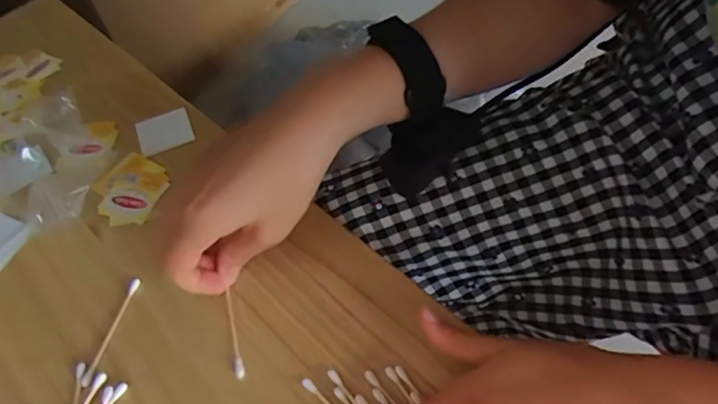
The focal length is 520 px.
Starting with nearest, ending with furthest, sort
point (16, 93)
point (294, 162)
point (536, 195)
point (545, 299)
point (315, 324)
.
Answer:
point (294, 162), point (315, 324), point (536, 195), point (545, 299), point (16, 93)

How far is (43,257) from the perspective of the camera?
368mm

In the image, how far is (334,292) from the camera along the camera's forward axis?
34.1 cm

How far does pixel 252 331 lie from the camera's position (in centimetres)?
32.5

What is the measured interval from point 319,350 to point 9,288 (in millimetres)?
228

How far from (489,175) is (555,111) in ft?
0.211

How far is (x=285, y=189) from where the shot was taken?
11.60 inches

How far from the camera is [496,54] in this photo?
336 millimetres

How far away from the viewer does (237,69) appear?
1.273 metres

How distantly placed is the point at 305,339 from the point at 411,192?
0.126 meters

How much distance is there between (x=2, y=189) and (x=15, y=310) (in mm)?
116

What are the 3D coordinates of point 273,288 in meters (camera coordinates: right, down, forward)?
(-0.056, 0.057, 0.343)

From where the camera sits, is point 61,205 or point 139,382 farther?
point 61,205

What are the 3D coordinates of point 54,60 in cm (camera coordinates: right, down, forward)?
(-31.5, -14.6, 53.0)

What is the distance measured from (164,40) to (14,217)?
0.881m

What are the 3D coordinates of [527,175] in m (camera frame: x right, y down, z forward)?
(0.118, -0.019, 0.363)

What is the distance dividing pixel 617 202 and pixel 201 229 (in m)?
0.272

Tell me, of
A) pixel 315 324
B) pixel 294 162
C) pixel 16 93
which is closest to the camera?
pixel 294 162

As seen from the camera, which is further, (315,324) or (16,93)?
(16,93)

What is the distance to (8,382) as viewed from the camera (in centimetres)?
32.0

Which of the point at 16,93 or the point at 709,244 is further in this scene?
the point at 16,93

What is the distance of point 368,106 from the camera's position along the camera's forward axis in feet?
0.995

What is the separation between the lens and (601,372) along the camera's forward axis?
254 millimetres
